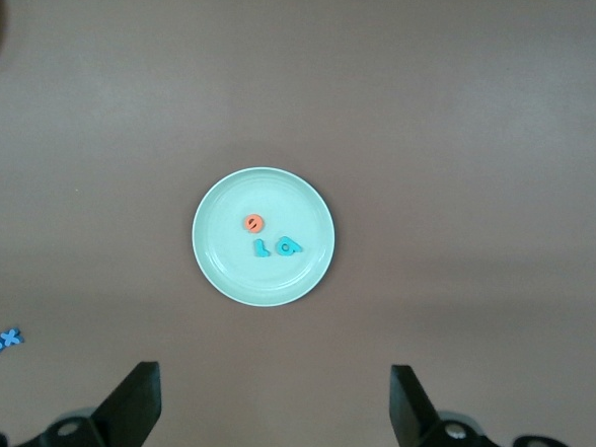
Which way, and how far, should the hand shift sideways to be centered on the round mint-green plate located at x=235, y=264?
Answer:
left: 8.6 centimeters
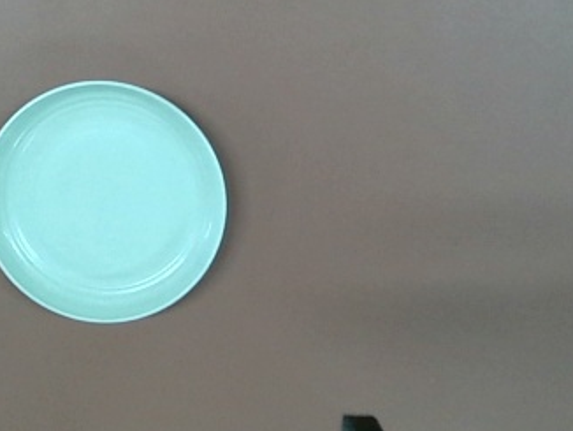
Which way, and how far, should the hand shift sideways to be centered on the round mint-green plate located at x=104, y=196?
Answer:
left: 5.8 centimeters
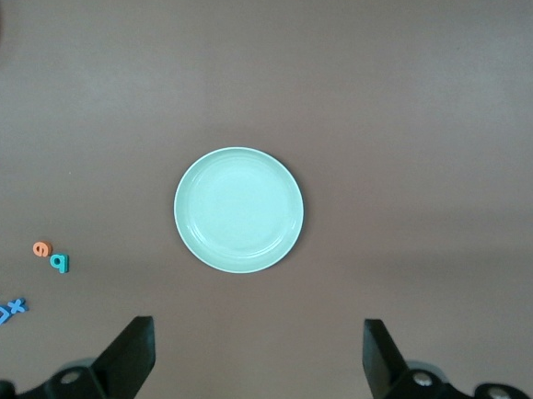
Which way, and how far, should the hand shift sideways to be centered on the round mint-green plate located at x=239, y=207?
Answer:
left: 5.8 centimeters
